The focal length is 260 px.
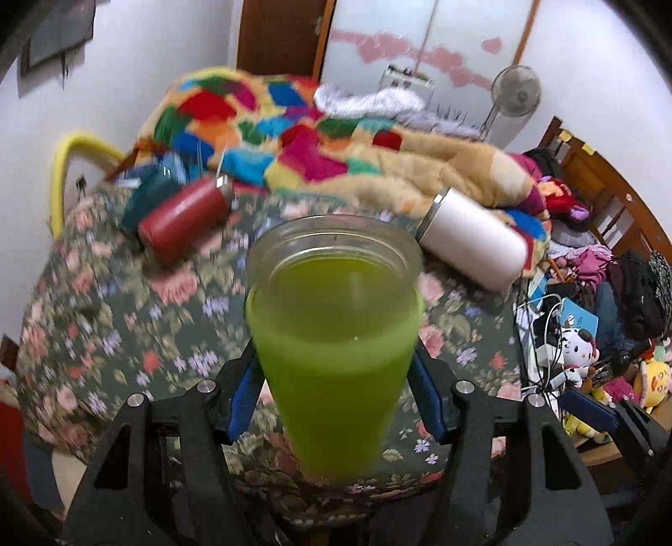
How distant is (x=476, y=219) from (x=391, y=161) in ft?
1.35

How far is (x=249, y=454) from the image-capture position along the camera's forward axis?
0.17 metres

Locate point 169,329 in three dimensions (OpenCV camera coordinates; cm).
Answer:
(-16.9, 6.0, 21.6)

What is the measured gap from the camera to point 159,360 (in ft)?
0.64

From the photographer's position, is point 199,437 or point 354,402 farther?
point 354,402

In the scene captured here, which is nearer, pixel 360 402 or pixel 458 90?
pixel 360 402

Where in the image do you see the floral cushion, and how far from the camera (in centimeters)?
(126, 319), 20.9 centimeters

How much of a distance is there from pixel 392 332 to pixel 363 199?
0.47 meters

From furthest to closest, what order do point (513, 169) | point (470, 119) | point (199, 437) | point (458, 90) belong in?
point (470, 119), point (458, 90), point (513, 169), point (199, 437)

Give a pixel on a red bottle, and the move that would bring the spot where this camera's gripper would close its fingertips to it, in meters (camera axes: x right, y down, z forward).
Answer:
[181,219], offset (-0.169, -0.091, 0.110)

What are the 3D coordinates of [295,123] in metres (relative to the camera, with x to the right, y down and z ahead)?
(-0.117, -0.420, 0.647)

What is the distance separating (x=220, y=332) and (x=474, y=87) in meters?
2.30

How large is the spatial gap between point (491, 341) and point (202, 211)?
1.227ft

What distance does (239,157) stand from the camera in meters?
0.52

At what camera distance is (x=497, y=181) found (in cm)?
55.7

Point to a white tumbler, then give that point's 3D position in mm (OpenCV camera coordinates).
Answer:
[471, 244], at (154, -30, 267)

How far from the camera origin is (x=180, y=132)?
1.634 ft

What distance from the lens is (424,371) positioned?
8.6cm

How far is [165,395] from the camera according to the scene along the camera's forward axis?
179 mm

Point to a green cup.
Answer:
(334,336)

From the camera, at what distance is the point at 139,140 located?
0.56m
